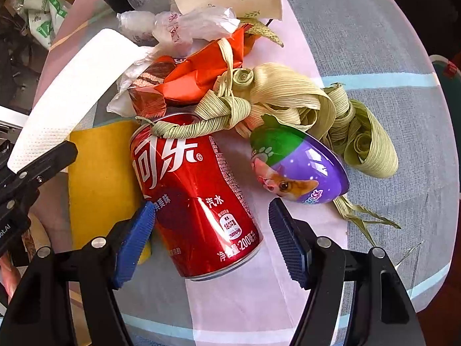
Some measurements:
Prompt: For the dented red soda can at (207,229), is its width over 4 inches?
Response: no

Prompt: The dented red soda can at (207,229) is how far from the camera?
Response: 96 millimetres

